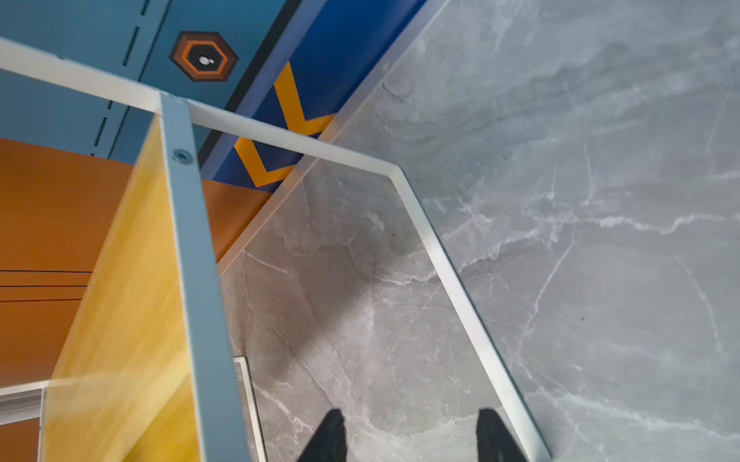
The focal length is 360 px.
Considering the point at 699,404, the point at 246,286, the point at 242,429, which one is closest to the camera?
the point at 242,429

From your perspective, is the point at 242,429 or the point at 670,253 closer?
the point at 242,429

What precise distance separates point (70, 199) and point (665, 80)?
49.4 cm

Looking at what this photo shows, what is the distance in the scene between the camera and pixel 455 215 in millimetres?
242

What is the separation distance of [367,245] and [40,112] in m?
0.267

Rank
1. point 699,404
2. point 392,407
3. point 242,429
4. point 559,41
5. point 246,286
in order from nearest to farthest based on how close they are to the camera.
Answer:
point 242,429 < point 699,404 < point 559,41 < point 392,407 < point 246,286

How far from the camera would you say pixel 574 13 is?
7.63 inches

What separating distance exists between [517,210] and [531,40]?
0.099m

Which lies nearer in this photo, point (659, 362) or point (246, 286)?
point (659, 362)

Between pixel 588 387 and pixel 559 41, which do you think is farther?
pixel 559 41

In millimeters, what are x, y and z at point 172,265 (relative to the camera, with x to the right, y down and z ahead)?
(-67, 11, 134)

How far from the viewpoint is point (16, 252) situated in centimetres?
43.1

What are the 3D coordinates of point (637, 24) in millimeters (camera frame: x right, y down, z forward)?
(138, -100, 170)

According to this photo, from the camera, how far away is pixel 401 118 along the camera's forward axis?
0.942 feet

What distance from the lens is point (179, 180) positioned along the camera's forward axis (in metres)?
0.150

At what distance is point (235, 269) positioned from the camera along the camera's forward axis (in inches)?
18.64

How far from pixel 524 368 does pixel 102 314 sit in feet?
0.755

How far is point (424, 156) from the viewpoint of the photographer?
0.266 metres

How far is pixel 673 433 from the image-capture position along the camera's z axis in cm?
14.7

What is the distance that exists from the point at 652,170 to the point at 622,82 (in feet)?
0.154

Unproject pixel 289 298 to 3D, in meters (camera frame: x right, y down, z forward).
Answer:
(-0.078, 0.064, 0.377)

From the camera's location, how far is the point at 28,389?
71.8 centimetres

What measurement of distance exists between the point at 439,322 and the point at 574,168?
0.407ft
